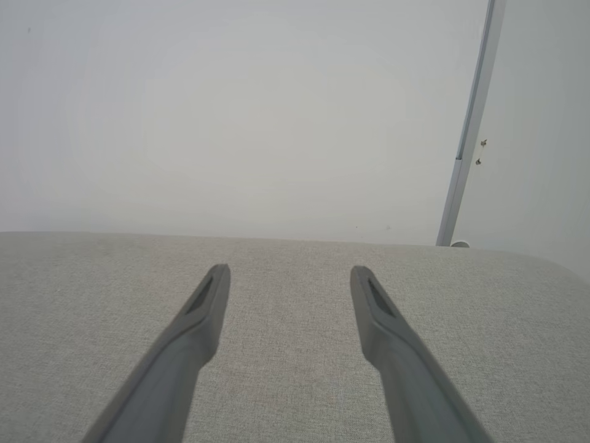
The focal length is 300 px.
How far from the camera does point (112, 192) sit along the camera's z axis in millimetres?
626

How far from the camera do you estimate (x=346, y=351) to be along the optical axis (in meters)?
0.27

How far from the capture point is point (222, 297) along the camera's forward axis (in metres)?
0.10

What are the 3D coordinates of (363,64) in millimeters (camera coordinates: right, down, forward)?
(112, -256, 499)

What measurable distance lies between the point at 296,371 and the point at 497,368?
17.1cm

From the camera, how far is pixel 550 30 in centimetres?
50.3

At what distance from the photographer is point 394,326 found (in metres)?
0.08

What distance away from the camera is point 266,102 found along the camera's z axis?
53.3 centimetres

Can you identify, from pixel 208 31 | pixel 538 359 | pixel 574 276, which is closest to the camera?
pixel 538 359

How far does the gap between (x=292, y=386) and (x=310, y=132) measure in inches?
16.71

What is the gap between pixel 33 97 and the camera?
549mm

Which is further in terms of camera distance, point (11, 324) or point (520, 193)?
point (520, 193)

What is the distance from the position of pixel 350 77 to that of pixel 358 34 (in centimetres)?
6.2

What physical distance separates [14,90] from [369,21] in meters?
0.66

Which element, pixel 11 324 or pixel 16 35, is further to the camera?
pixel 16 35

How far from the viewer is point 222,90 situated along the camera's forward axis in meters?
0.53

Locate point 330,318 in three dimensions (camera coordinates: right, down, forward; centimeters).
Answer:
(3.6, 9.8, 31.1)

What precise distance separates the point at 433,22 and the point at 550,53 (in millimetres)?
233

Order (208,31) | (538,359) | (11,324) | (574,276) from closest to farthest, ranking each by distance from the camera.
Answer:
(538,359) < (11,324) < (574,276) < (208,31)

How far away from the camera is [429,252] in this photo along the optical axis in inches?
17.51

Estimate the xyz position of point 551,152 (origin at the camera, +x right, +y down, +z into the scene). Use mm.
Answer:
(499, -134, 594)

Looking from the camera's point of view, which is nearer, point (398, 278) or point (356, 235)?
point (398, 278)

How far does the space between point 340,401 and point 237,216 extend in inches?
17.77
